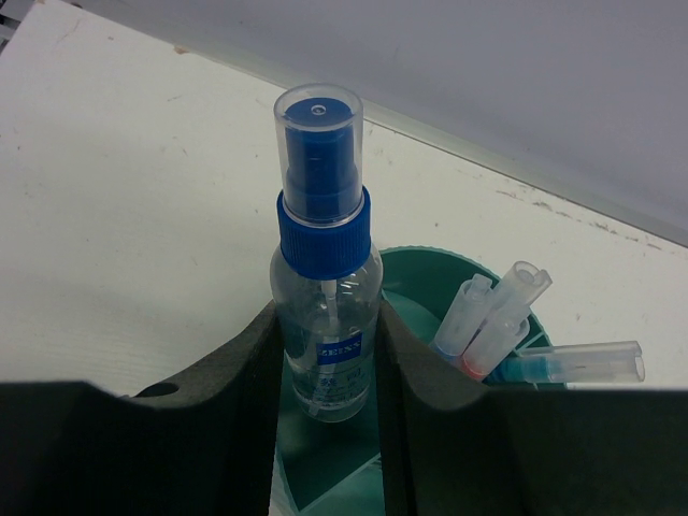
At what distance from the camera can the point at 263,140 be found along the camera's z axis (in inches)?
12.00

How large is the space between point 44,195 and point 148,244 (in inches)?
2.49

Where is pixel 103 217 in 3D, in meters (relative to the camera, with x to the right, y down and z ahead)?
(-0.147, -0.026, 0.248)

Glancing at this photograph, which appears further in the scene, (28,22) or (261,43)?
(261,43)

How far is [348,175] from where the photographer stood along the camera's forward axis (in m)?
0.084

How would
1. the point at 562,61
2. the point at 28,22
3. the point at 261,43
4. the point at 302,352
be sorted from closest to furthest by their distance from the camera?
the point at 302,352 → the point at 28,22 → the point at 562,61 → the point at 261,43

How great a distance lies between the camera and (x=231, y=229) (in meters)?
0.274

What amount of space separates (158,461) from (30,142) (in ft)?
0.915

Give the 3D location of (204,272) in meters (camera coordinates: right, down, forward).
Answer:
(-0.090, 0.007, 0.258)

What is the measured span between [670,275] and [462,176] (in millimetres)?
253

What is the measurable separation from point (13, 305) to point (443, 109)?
0.343 m

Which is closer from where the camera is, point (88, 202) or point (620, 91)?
point (88, 202)

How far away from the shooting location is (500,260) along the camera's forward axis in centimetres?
34.8

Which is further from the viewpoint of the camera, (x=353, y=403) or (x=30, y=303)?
(x=30, y=303)

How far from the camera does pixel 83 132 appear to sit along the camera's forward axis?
0.260 meters

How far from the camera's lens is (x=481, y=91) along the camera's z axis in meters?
0.352

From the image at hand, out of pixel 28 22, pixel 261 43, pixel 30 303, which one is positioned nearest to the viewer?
pixel 30 303

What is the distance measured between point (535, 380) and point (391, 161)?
22.0cm

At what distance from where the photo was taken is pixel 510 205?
0.373 metres

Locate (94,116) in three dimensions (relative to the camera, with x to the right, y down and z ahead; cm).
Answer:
(-16.5, -9.3, 26.6)

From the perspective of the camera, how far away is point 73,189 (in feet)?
0.808

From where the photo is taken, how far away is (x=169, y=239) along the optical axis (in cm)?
25.7
